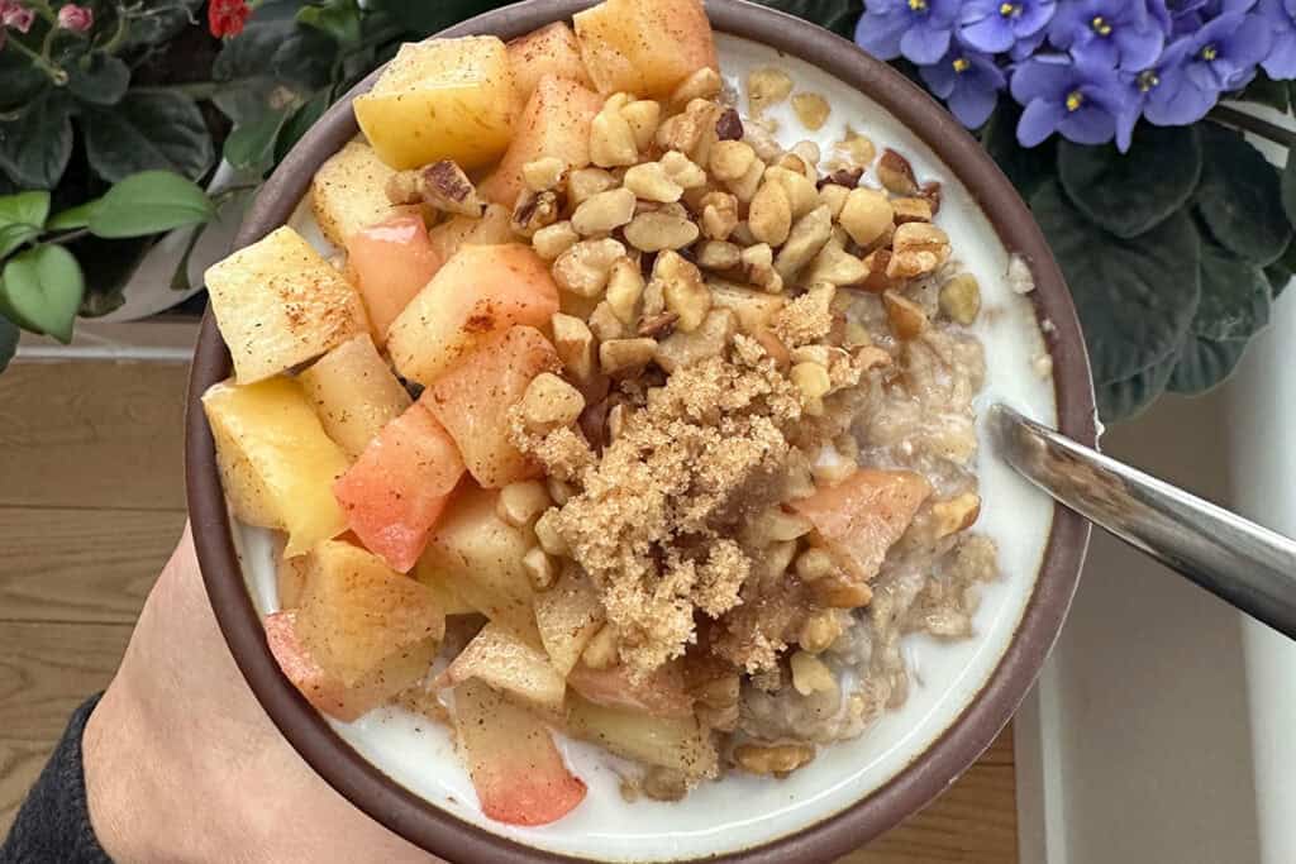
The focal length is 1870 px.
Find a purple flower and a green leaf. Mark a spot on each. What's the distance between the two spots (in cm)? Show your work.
Purple flower: pixel (1068, 100), depth ≈ 35.7 cm
Green leaf: pixel (1124, 285), depth ≈ 38.7 cm
Difference across the image ≈ 3.8 cm
Depth difference = 38.7 - 35.7 = 3.0 cm
Distance = sqrt(difference across the image^2 + depth difference^2) = sqrt(3.8^2 + 3.0^2) = 4.8 cm
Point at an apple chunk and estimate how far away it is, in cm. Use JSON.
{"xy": [511, 759], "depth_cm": 32.1}
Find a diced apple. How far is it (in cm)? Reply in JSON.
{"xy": [276, 461], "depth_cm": 31.4}
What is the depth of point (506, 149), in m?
0.33
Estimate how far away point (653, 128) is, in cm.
32.2
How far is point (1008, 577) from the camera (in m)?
0.33
